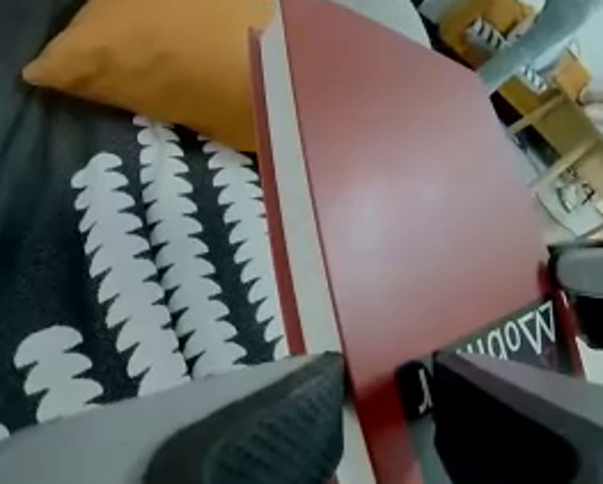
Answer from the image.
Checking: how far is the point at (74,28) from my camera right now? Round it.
8 inches.

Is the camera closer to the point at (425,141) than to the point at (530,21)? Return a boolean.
True

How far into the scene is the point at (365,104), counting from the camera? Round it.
Around 5 inches.

